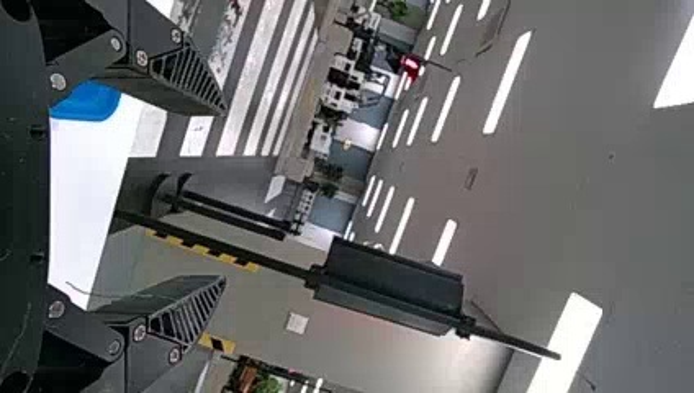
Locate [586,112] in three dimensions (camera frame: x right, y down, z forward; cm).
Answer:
(171.7, -59.4, 252.5)

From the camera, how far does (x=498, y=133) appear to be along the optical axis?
3.858 metres

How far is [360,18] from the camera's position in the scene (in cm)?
684.0

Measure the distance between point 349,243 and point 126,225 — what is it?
130.3 centimetres

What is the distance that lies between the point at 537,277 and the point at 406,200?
14.068 feet

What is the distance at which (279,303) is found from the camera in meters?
2.343

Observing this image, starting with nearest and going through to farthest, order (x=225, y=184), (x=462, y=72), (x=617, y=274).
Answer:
(x=617, y=274) → (x=225, y=184) → (x=462, y=72)

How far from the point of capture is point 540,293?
7.785 ft

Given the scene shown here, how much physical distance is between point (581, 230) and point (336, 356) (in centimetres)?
177.8

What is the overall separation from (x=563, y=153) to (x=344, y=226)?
7422 mm

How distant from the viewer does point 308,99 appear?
6335mm

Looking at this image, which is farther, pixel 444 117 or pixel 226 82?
pixel 444 117

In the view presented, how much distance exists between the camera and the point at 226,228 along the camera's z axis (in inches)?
99.08

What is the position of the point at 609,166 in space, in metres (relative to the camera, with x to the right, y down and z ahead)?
(1.611, -0.175, 2.161)

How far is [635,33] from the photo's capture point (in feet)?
7.629

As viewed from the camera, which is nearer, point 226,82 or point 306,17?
point 226,82

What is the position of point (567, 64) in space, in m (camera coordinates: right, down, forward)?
(1.855, -1.101, 2.971)

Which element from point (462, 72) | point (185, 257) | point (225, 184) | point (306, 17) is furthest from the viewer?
point (462, 72)

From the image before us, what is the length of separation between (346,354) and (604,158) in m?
2.098

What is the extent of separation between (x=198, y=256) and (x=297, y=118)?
443.2cm

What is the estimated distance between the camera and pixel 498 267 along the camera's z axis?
2994 mm

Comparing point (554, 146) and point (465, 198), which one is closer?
point (554, 146)

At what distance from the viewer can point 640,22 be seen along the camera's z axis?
7.598ft
